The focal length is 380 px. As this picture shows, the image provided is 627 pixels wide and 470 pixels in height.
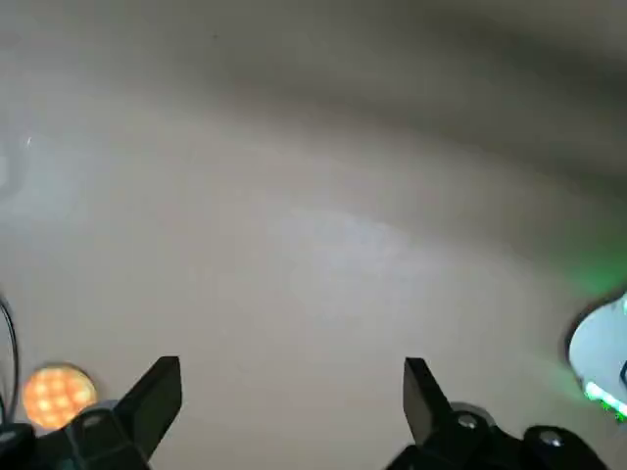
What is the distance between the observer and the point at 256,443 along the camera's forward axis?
2.059 feet

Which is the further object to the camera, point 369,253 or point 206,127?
point 369,253

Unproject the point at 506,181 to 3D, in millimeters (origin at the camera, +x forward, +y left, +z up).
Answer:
(550, -279, 86)

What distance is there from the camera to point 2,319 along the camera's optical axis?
1.804 ft

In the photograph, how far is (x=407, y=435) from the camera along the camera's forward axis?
642 millimetres

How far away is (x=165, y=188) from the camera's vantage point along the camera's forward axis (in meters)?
0.523

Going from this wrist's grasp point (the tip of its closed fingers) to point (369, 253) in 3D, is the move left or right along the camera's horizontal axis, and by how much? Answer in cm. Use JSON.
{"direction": "right", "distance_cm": 8.9}

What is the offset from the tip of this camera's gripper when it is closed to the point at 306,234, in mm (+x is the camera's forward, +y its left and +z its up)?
(394, 5, 59)

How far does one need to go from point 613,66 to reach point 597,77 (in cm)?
2.5

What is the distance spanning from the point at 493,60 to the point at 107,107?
518 mm

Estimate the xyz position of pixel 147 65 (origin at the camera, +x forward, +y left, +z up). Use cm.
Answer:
(48.5, 21.6, 22.6)

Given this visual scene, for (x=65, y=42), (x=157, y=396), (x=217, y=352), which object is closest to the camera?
(x=157, y=396)

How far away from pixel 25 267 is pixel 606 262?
870 millimetres

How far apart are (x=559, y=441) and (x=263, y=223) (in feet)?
1.573

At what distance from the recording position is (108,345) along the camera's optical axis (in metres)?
0.571

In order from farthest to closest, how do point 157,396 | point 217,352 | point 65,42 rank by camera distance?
1. point 217,352
2. point 65,42
3. point 157,396

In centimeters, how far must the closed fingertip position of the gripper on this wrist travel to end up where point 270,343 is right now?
44.8

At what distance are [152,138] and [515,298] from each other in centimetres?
58.7

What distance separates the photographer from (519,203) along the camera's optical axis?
1.833 ft

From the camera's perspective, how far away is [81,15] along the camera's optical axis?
46.7 centimetres

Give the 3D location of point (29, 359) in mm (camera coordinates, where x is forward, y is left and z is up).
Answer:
(568, 430, -180)

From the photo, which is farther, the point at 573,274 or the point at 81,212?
the point at 573,274

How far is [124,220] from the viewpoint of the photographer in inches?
20.84

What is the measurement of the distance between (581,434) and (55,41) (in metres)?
1.008

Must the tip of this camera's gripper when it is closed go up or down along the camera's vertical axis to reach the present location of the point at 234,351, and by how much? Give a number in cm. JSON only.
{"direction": "down", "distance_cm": 12.0}

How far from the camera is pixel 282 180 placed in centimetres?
53.1

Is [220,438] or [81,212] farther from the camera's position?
[220,438]
